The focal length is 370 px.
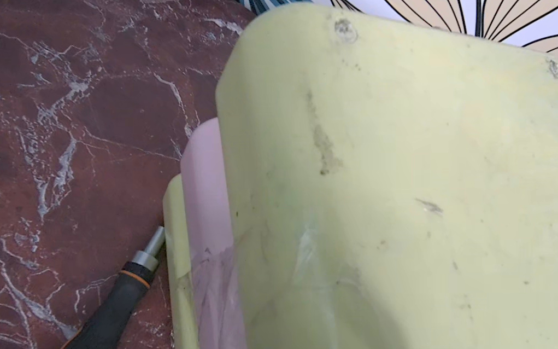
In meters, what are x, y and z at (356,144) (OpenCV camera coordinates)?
(0.025, -0.009, 0.120)

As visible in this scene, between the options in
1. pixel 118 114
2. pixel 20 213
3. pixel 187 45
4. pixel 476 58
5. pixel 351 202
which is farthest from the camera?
pixel 187 45

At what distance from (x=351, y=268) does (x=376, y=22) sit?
90 mm

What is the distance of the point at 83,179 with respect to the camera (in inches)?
11.74

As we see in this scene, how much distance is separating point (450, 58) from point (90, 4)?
34.3 centimetres

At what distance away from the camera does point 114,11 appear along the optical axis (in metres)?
0.365

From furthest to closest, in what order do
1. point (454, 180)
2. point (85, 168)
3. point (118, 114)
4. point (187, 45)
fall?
point (187, 45)
point (118, 114)
point (85, 168)
point (454, 180)

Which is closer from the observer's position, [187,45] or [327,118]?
[327,118]

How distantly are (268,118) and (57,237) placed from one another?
235mm

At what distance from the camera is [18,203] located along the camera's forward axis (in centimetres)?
27.3

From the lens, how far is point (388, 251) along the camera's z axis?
111mm

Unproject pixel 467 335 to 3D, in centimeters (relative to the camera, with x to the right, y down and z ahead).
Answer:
(5.7, 4.6, 11.2)

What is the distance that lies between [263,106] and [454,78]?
0.276 feet

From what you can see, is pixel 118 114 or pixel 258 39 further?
pixel 118 114

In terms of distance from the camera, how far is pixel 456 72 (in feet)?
0.505

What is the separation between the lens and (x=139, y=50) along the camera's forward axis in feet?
1.187

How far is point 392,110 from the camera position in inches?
5.16

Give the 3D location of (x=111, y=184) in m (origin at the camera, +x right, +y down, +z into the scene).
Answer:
(-0.141, 0.008, 0.306)

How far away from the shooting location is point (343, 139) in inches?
4.69

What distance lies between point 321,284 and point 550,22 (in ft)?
1.364

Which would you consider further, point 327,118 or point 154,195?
point 154,195

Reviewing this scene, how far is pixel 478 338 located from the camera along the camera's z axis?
114mm

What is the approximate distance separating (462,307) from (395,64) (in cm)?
8.2
